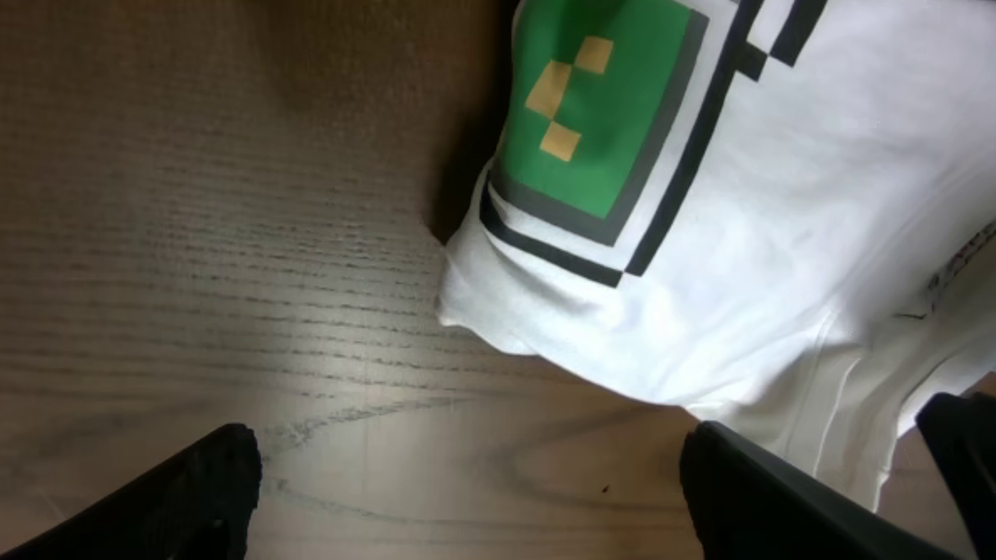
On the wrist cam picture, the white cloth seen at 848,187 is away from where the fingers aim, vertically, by 1.9 centimetres up.
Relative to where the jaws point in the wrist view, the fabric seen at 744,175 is 2.5 centimetres up.
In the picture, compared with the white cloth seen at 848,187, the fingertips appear lower.
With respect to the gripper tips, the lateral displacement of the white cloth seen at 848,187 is 11.5 centimetres right.
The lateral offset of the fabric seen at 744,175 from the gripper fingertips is 7.9 centimetres right.
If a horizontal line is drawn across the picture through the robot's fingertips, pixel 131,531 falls below it.
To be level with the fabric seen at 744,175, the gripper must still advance 8.1 centimetres.
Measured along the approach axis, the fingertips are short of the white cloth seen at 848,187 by 8.8 centimetres.
